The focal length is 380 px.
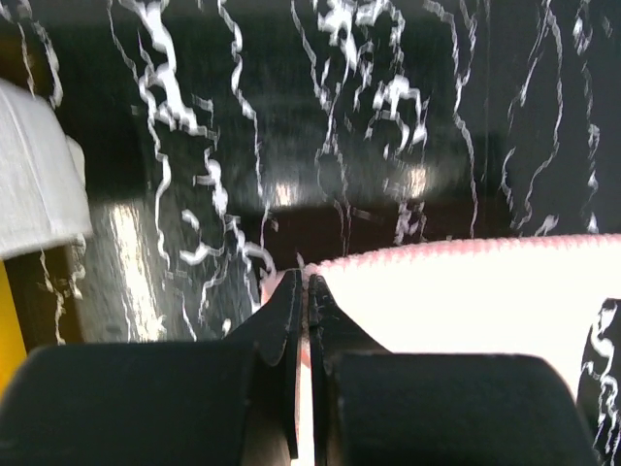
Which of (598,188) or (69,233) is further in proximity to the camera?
(598,188)

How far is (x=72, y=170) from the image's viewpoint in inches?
5.58

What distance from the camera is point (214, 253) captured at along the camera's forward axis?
0.22 metres

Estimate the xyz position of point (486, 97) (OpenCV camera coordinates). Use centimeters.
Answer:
(11.2, -8.9, 24.1)

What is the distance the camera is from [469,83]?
0.773ft

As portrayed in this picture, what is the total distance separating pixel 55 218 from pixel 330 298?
0.353 ft

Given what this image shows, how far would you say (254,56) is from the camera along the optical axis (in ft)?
0.66

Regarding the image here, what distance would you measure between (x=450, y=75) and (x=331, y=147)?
0.09 m

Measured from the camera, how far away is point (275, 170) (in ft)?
0.71

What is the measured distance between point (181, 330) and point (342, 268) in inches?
4.43

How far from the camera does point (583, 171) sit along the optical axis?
0.890 ft

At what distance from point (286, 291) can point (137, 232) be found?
0.12 meters

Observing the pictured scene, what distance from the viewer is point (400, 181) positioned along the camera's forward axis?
23.8 cm

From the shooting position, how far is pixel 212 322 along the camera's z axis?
22.7 cm

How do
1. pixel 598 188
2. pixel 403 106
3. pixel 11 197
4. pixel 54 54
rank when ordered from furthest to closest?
1. pixel 598 188
2. pixel 403 106
3. pixel 54 54
4. pixel 11 197

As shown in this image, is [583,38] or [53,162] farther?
[583,38]

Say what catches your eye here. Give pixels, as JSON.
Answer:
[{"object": "pink towel", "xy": [466, 301]}]

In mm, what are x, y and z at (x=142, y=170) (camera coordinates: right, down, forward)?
(-90, -35, 200)
